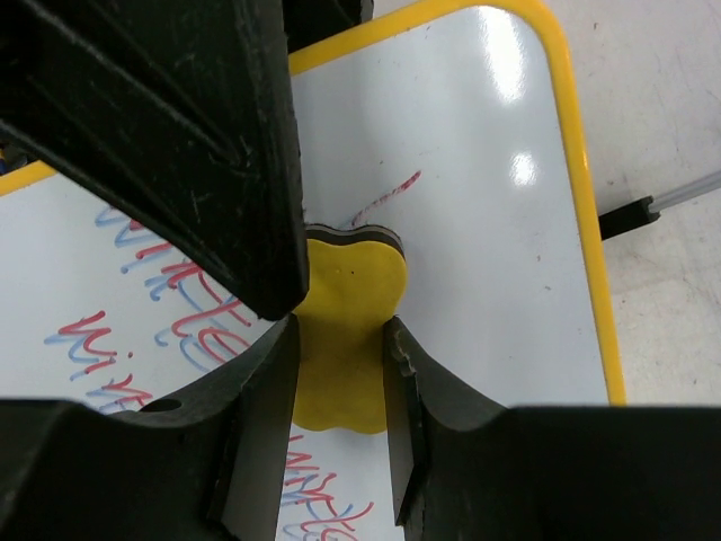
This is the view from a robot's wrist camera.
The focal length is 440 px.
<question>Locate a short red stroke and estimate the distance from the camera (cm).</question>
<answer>[383, 197], 14.0 cm</answer>
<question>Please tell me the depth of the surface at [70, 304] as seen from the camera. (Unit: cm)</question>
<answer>16.3</answer>
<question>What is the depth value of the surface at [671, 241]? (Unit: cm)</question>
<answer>25.2</answer>
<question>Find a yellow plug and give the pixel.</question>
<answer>not in view</answer>
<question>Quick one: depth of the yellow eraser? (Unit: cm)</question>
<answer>13.6</answer>
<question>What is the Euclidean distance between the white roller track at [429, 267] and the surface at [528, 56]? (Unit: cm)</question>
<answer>not in frame</answer>
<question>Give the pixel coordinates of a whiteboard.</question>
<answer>[484, 225]</answer>
